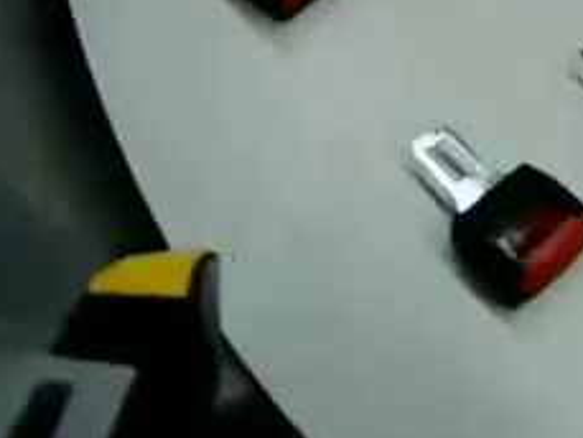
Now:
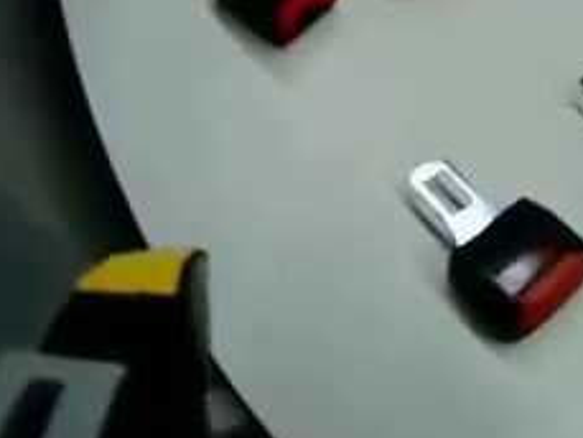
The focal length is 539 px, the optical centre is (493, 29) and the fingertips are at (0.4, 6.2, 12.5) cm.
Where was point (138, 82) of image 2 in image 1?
[144, 58]
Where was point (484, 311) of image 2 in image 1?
[488, 276]
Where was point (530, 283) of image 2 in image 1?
[533, 248]
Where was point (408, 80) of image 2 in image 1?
[411, 52]
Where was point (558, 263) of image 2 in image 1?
[560, 228]
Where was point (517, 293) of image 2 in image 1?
[520, 258]
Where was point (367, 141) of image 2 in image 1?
[371, 112]
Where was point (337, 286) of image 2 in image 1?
[342, 255]
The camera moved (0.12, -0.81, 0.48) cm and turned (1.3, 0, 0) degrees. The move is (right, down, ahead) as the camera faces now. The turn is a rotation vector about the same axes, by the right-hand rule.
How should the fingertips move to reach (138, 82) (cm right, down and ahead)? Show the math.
Match in image 1: (144, 58)
Lens distortion: too large to triangulate
Depth by eye ~ 25.4 cm
Right of the camera ~ -19.9 cm
Down from the camera ~ 3.0 cm
From the fingertips = (right, down, depth) - fingertips = (-19.9, 3.0, 25.4) - (0.4, 6.2, 12.5) = (-20.3, -3.2, 12.9) cm
If I closed now, would that point be between the fingertips? no
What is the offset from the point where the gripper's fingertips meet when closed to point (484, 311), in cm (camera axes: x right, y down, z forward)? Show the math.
Match in image 1: (488, 276)
Lens distortion: too large to triangulate
Depth by eye ~ 19.4 cm
Right of the camera ~ -0.3 cm
Down from the camera ~ 11.3 cm
From the fingertips = (right, down, depth) - fingertips = (-0.3, 11.3, 19.4) - (0.4, 6.2, 12.5) = (-0.7, 5.1, 6.9) cm
If I closed now, would that point be between the fingertips? no
